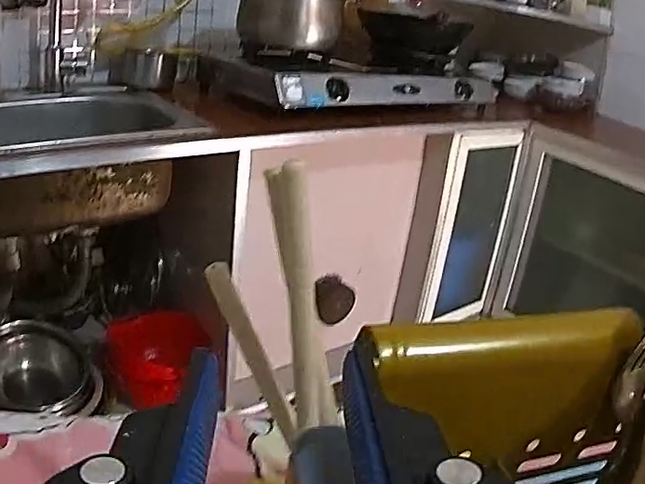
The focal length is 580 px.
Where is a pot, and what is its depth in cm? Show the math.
Position in the image: (286, 11)
Edge pixels: (238, 6), (345, 6)
Size in pixels = 345 - 238 = 107 px
Actual size ≈ 23.7 cm
Distance from the camera = focal length · actual size / size in pixels = 580 · 23.7 / 107 = 128.5 cm
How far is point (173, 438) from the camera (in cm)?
8.6
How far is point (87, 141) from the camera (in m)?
0.868
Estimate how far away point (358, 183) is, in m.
1.290
